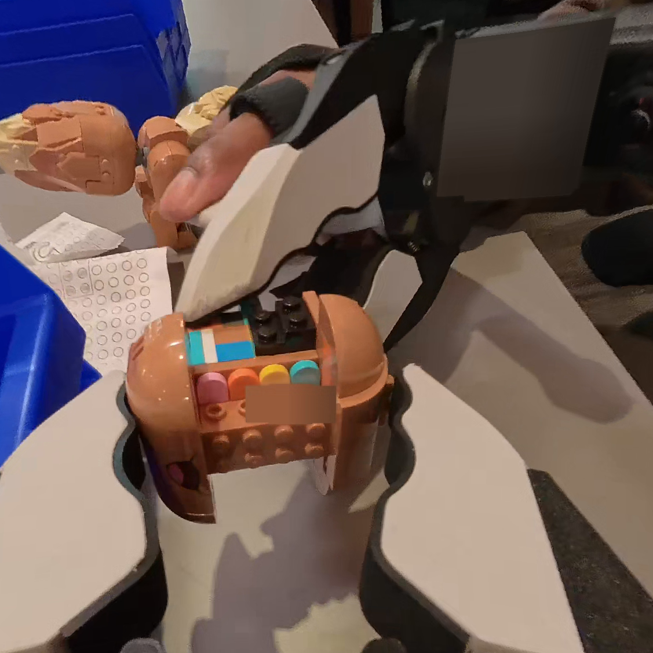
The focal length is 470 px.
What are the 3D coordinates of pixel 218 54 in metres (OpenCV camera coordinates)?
(-0.170, -0.397, 0.764)

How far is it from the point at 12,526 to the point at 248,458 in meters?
0.06

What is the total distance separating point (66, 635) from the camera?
0.05 m

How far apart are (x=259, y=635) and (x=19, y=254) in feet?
0.94

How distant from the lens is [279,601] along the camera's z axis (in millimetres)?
188

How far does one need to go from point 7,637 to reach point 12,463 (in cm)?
3.8

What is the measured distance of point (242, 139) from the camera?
157mm

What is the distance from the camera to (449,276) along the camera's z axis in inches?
12.66

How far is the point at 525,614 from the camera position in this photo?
0.06m

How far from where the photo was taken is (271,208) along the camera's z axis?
0.440 ft

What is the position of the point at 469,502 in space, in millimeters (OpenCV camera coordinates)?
(25, 31, 81)

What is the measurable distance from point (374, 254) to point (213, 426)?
0.10 m

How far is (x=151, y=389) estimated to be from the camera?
0.313 feet

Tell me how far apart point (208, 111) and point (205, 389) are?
10.25 inches

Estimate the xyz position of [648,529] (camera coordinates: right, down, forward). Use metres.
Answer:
(0.140, 0.091, 0.212)

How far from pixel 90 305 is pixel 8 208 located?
209mm

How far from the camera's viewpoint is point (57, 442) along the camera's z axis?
0.284 ft

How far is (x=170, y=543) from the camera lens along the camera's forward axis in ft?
0.67
